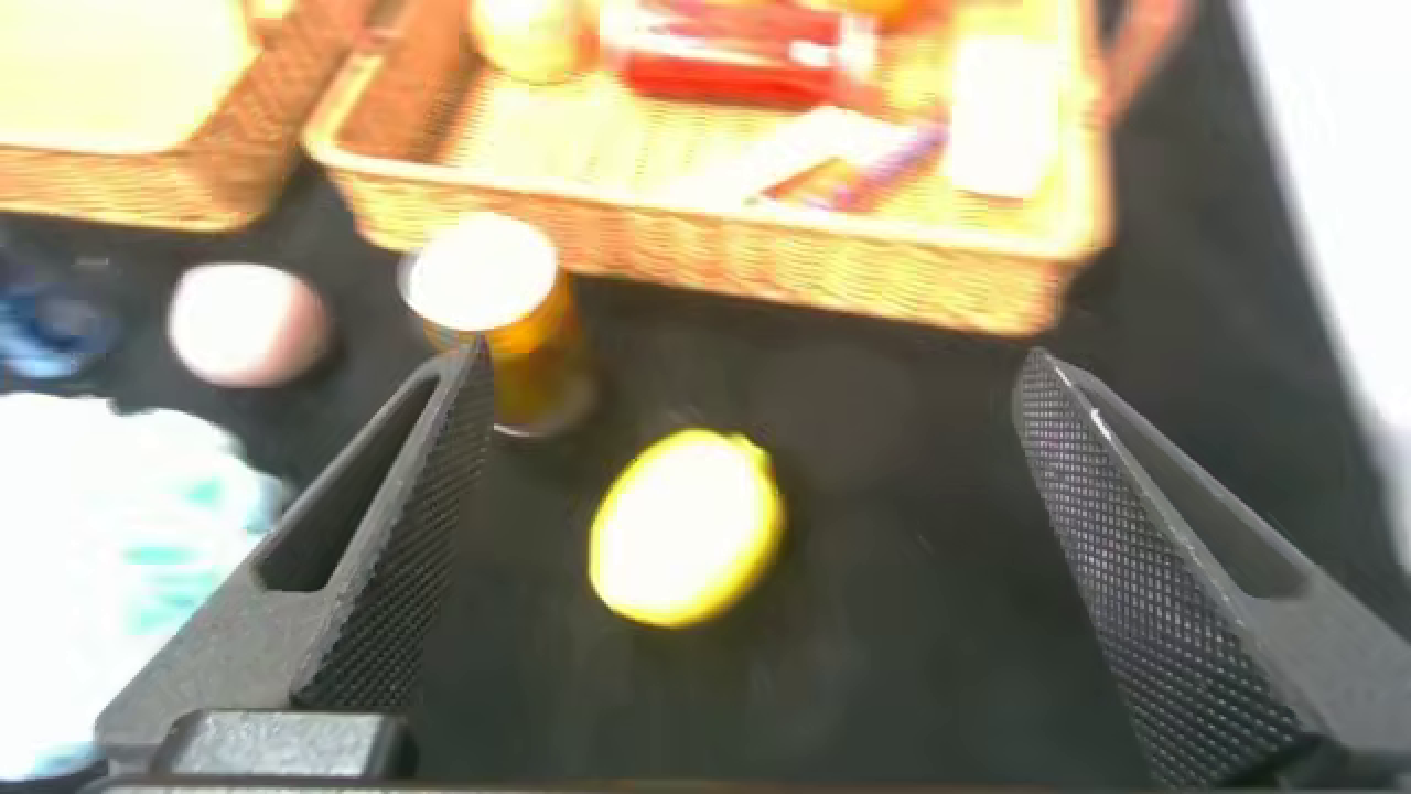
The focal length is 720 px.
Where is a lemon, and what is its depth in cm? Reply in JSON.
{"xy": [688, 526], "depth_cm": 28.2}
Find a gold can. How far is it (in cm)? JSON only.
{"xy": [488, 290], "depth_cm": 29.9}
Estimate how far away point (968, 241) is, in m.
0.326
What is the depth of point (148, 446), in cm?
27.5
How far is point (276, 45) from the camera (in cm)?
44.5
